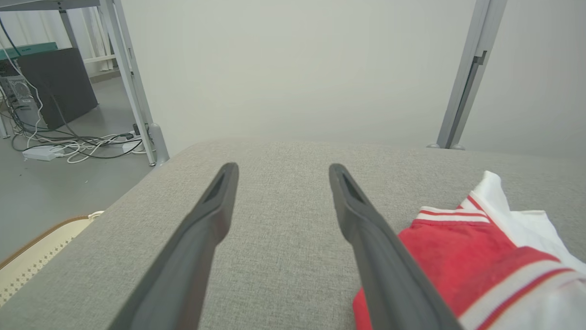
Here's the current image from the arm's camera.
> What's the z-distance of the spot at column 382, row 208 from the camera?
275mm.
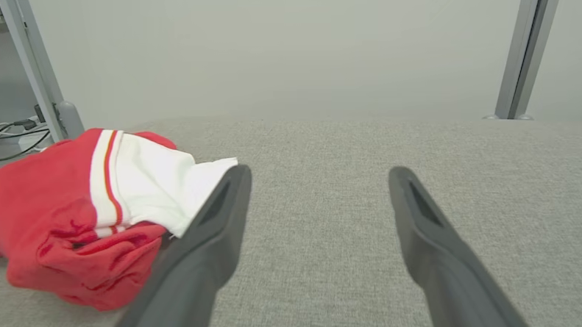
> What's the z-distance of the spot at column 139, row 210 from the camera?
252mm.
